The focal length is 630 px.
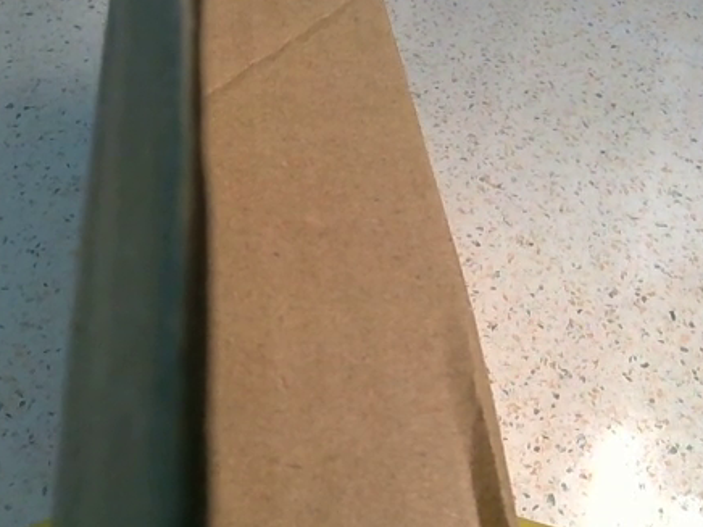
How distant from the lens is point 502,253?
31.4 cm

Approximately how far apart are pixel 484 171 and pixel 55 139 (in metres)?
0.224

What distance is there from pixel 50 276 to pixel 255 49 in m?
0.220

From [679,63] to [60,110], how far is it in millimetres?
370

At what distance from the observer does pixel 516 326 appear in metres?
0.292

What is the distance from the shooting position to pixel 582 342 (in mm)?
292

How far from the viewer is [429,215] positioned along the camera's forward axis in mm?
82

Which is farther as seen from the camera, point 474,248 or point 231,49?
point 474,248

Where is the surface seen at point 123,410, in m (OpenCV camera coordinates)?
(-0.023, 0.015, 0.061)

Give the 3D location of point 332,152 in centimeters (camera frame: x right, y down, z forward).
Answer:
(-0.3, -1.4, 8.3)

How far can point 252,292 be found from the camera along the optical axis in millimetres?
68

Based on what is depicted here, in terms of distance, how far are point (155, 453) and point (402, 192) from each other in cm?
4.5

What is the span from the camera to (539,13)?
1.406 ft

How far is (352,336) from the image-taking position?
0.223 feet

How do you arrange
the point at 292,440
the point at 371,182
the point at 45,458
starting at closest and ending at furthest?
the point at 292,440
the point at 371,182
the point at 45,458

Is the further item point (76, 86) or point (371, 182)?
point (76, 86)

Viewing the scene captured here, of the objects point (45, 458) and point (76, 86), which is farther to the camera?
point (76, 86)

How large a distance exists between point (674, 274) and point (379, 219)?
0.287m

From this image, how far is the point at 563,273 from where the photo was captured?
1.024ft

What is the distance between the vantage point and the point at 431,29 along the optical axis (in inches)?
15.96

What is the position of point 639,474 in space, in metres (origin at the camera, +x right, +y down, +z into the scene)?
(0.116, 0.086, 0.259)

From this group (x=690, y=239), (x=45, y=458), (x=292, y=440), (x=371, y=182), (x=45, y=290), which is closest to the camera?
(x=292, y=440)

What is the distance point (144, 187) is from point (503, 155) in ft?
0.981
